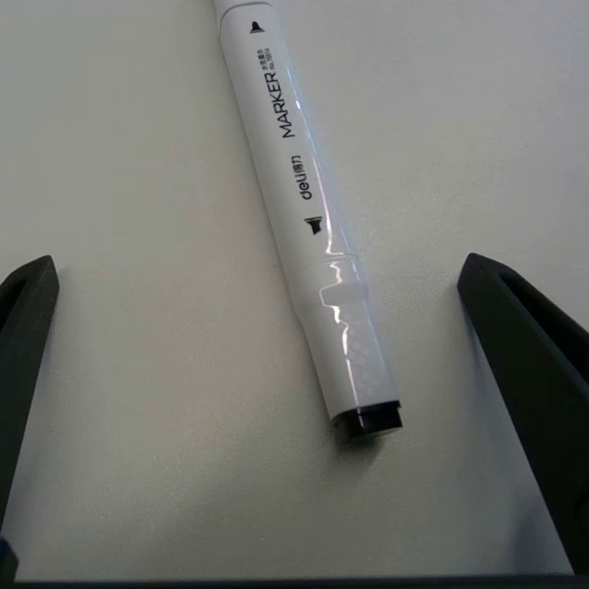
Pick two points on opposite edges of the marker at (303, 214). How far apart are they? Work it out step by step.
Physical size: about 1.4 cm
Edges: (271, 224), (330, 206)
Apparent size = sqrt((330 - 271)^2 + (224 - 206)^2) = 62 px
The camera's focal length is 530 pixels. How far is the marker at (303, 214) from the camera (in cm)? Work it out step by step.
Distance = focal length * physical size / apparent size = 530 * 1.4 / 62 = 12.0 cm
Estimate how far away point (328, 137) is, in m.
0.145
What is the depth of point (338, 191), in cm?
13.8
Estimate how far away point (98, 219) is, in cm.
13.7
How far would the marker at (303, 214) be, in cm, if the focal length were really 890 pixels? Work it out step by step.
Distance = focal length * physical size / apparent size = 890 * 1.4 / 62 = 20.1 cm
